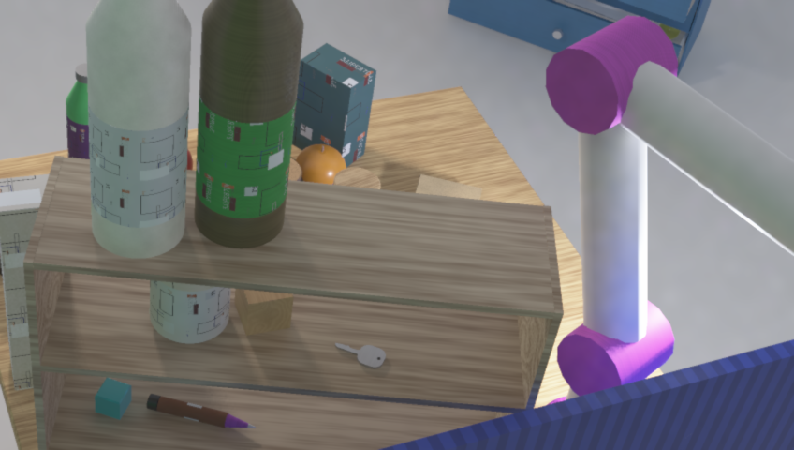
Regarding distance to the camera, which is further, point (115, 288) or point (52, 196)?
point (115, 288)

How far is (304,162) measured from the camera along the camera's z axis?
1984mm

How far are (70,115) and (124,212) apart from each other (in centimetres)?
72.8

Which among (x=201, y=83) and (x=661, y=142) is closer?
(x=201, y=83)

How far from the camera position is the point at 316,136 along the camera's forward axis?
205.9 cm

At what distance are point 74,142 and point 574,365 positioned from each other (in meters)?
0.81

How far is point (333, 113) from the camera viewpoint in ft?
6.60

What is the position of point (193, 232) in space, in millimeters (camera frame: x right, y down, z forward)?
(-197, 8, 1300)

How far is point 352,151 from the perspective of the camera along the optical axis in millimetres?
2070

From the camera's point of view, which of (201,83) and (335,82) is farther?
(335,82)

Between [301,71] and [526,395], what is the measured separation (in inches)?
31.14

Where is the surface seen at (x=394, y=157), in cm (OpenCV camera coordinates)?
(-0.4, -10.5, 211.5)

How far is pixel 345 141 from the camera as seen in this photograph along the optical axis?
2030 mm

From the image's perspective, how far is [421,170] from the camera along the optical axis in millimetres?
2102

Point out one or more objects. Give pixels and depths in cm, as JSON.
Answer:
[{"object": "cube", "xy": [112, 398], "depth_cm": 146.8}, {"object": "block", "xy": [263, 310], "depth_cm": 138.9}]

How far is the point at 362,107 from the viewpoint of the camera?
2.02 metres

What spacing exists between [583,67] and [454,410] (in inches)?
17.05

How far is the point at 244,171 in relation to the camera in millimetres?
1226
